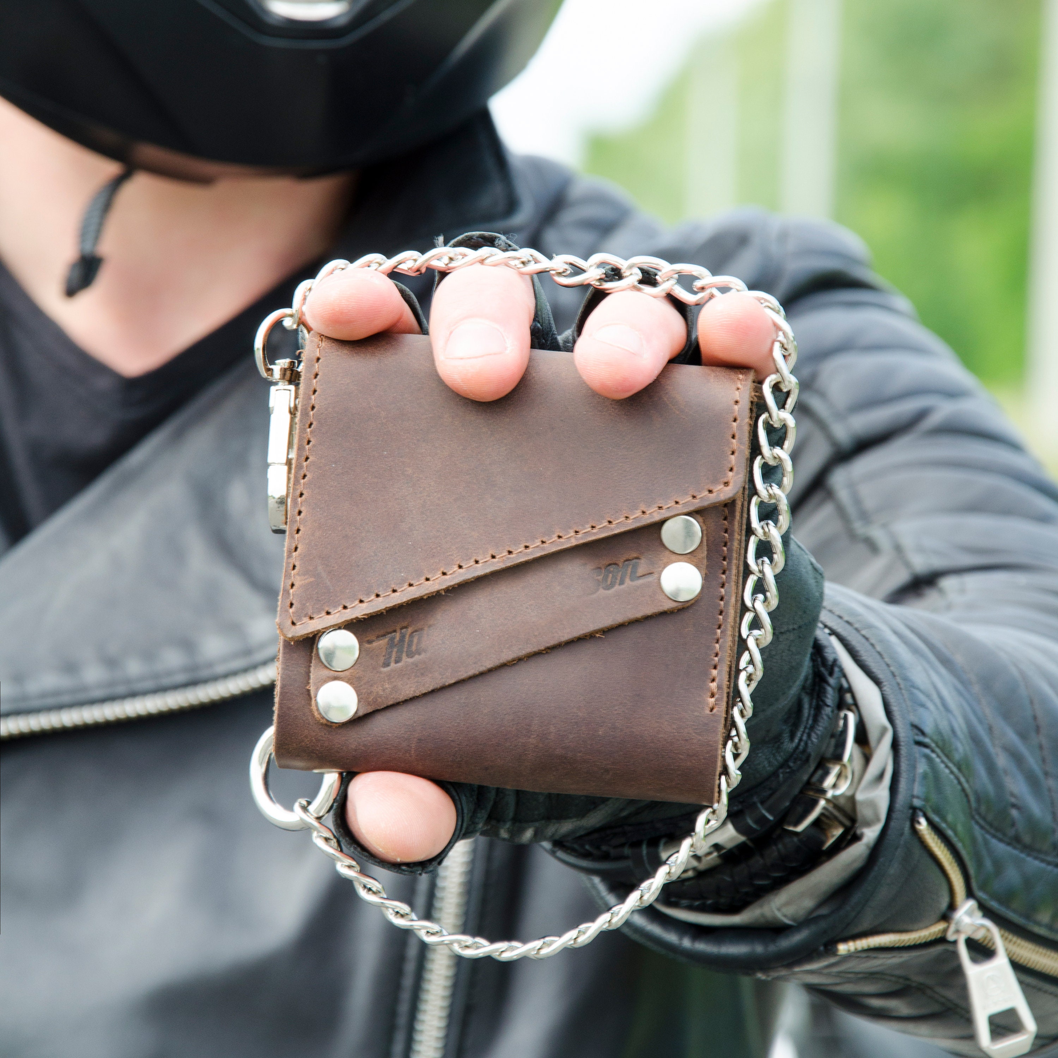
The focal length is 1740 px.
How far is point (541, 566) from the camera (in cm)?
38.7
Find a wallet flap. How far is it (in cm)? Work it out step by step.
Location: (485, 471)
Endpoints: (291, 506), (748, 423)
Span in pixels = sqrt((748 - 291)^2 + (506 - 423)^2) = 464 px
True span: about 10.3 cm
Depth = focal length * true span / span in pixels = 1740 * 10.3 / 464 = 38.6 cm
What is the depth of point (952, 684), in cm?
46.2
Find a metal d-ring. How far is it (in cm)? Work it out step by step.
Location: (271, 801)
Endpoints: (250, 762), (325, 815)
Span in pixels = sqrt((325 - 250)^2 + (815 - 762)^2) = 92 px
True span: about 2.1 cm
Depth = focal length * true span / span in pixels = 1740 * 2.1 / 92 = 39.7 cm
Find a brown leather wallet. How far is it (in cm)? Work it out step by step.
Location: (512, 576)
Endpoints: (288, 542), (736, 609)
Span in pixels = sqrt((736 - 288)^2 + (609 - 542)^2) = 453 px
True span: about 10.1 cm
Depth = focal length * true span / span in pixels = 1740 * 10.1 / 453 = 38.8 cm
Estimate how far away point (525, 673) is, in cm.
38.4
